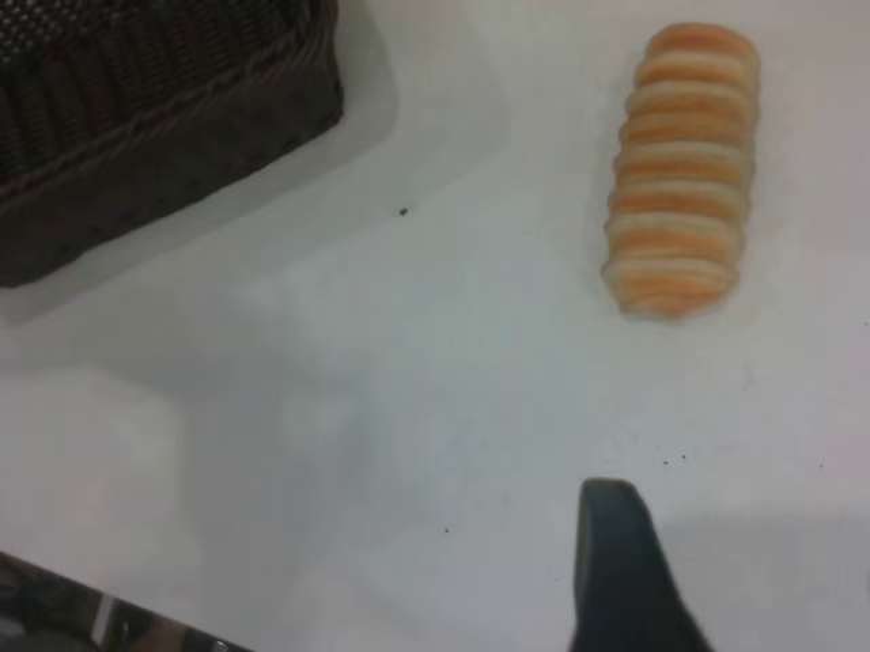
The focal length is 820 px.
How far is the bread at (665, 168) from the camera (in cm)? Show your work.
Physical size ≈ 6.4 cm
Edges: (615, 162), (752, 179)
Apparent size = sqrt((752 - 615)^2 + (179 - 162)^2) = 138 px
Distance = focal length * physical size / apparent size = 820 * 6.4 / 138 = 38.0 cm
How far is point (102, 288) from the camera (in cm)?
50.0
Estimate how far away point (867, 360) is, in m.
0.39
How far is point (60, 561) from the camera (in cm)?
46.4
